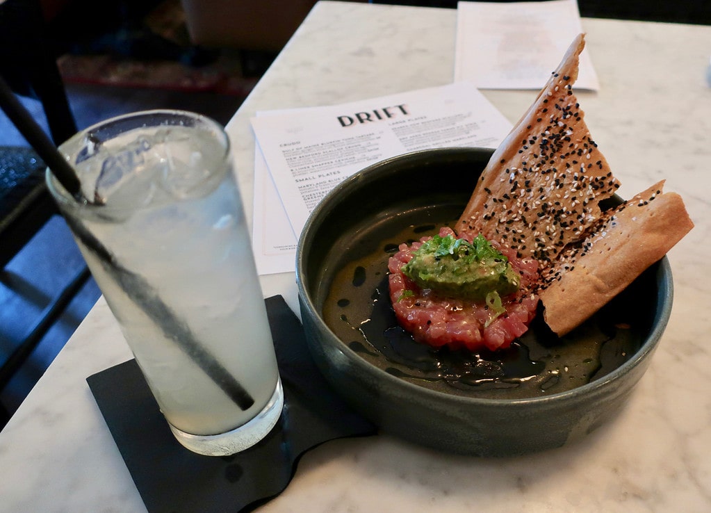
Input: What's the depth of the tall drinking glass in this frame? Reply in plain English.
Output: Judging by eye, the tall drinking glass is 31.8 centimeters from the camera.
Input: Find the depth of the menu paper at 349,150. Reply in plain English.
Output: In camera coordinates, the menu paper at 349,150 has a depth of 56.9 centimeters.
Input: Could you estimate how far pixel 569,113 is from the camera? Reply in plain English.
Output: Pixel 569,113 has a depth from the camera of 44.6 centimeters.
Input: Checking: how far is the tall drinking glass at 178,270 from the menu paper at 349,150? Reply in plain English.
Output: Taking depth into account, the tall drinking glass at 178,270 and the menu paper at 349,150 are 27.0 centimeters apart.
